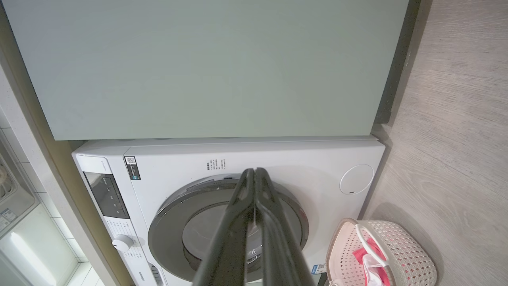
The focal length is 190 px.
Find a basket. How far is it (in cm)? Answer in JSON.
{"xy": [408, 258], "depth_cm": 44.4}
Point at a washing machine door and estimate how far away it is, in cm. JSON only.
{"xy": [167, 224], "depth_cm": 54.5}
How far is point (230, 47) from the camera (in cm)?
40.6
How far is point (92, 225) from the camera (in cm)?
57.8
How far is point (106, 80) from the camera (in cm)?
39.7
